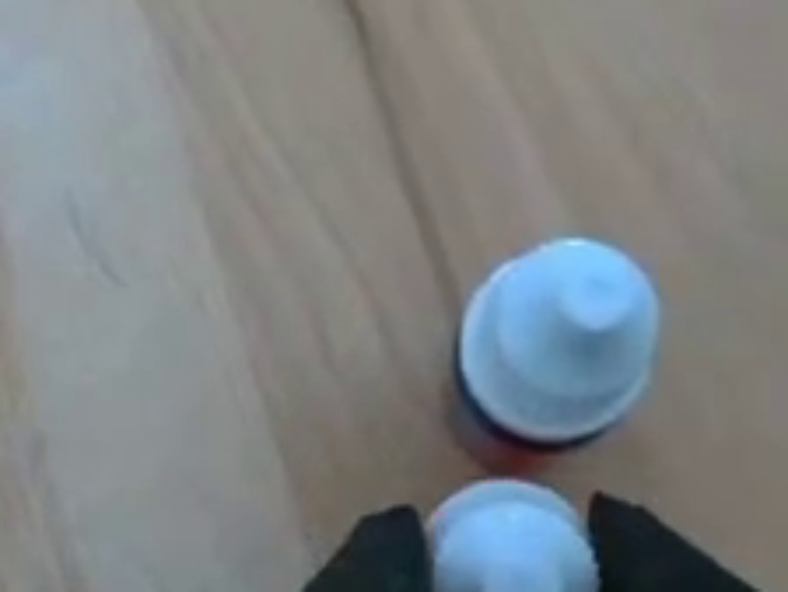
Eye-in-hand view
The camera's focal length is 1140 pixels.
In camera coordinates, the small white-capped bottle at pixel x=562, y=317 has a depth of 0.093m.
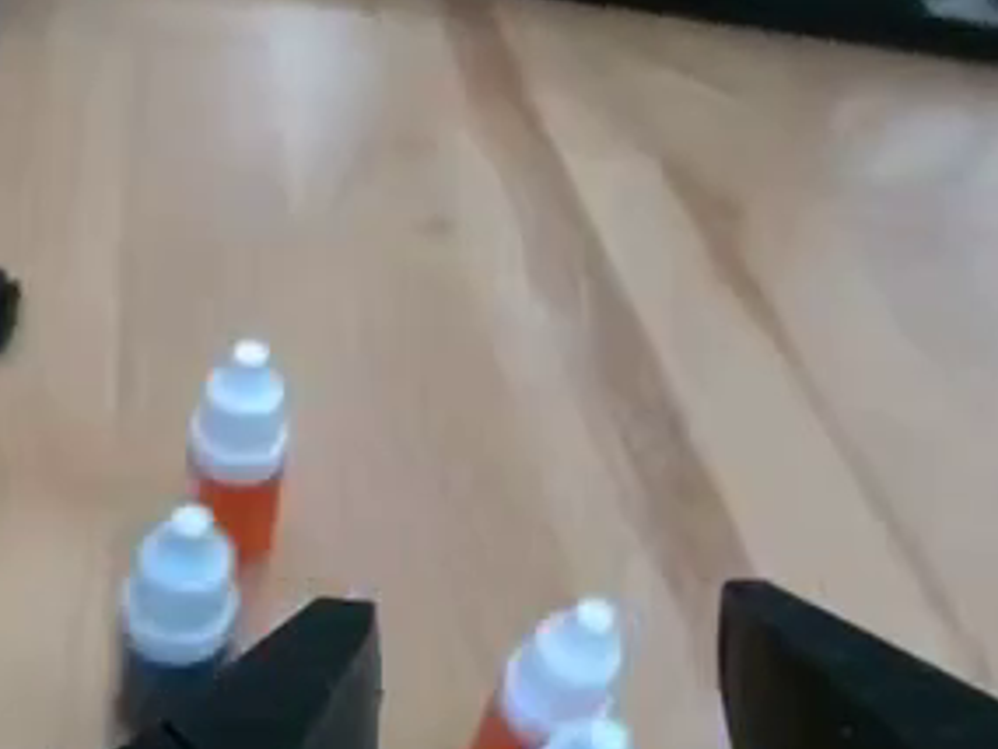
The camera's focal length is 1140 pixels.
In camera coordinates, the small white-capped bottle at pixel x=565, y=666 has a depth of 0.174m.
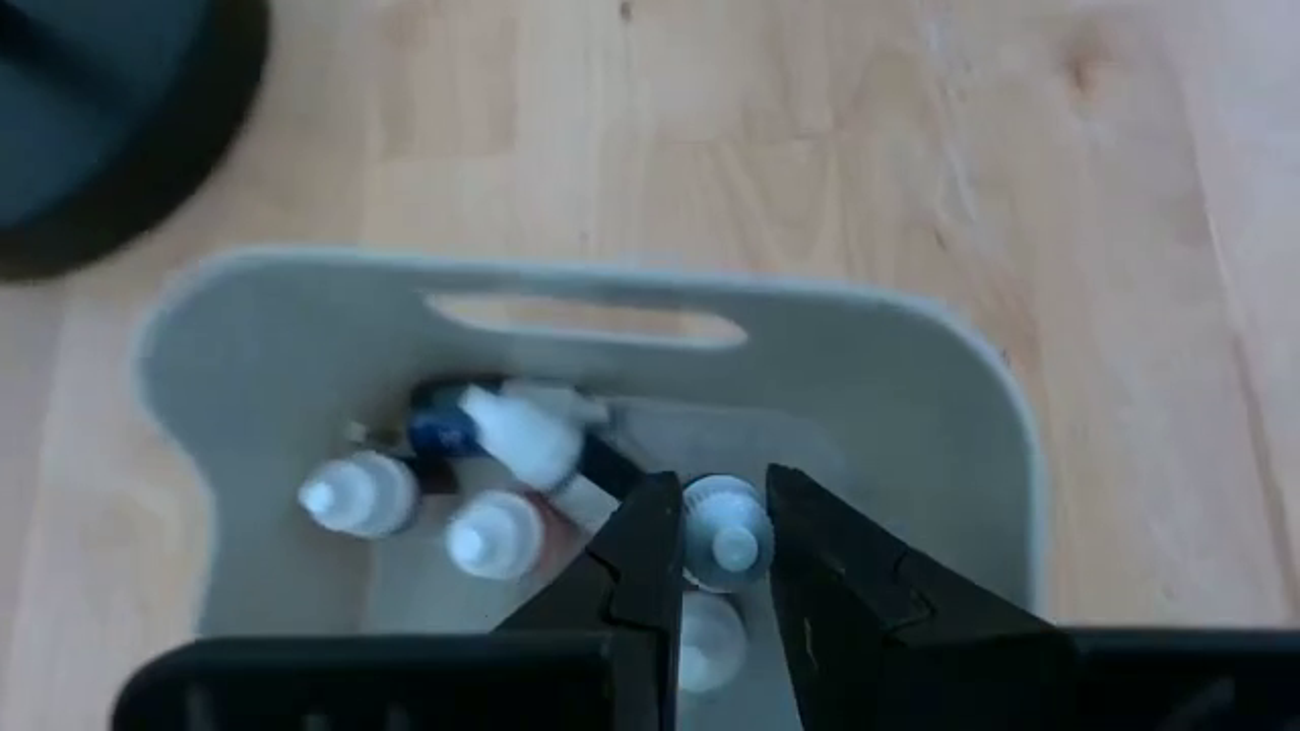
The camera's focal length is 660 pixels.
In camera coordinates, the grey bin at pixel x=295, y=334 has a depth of 0.116m.
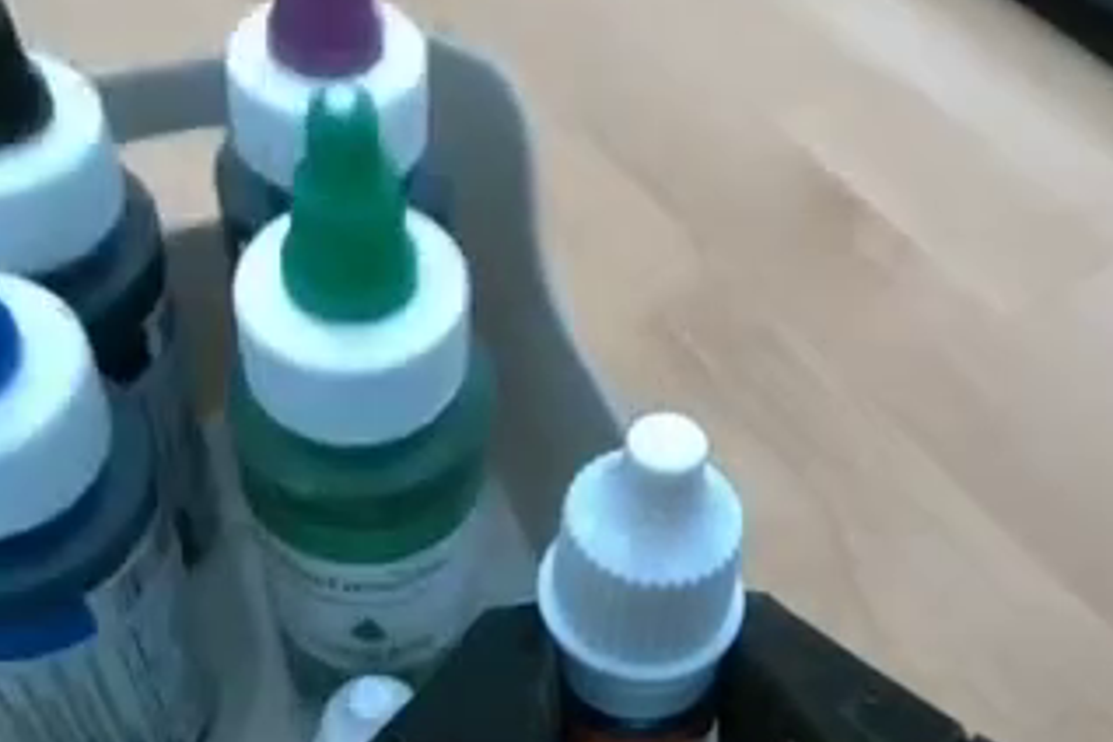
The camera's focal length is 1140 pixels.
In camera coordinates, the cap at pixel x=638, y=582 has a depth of 0.087m.
